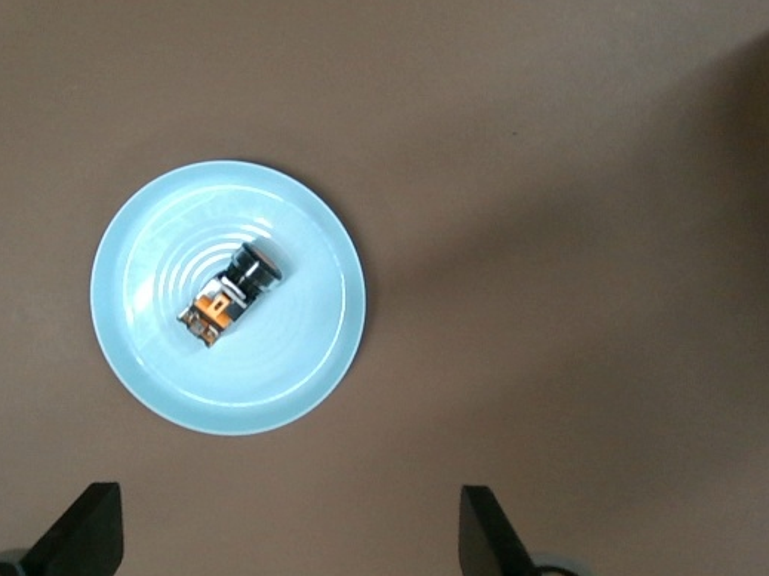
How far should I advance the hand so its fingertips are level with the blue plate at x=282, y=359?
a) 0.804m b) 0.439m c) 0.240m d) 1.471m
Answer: c)
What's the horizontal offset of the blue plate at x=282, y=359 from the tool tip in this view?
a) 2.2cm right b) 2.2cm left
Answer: b)
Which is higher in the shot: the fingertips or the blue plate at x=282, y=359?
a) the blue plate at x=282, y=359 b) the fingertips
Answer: a)
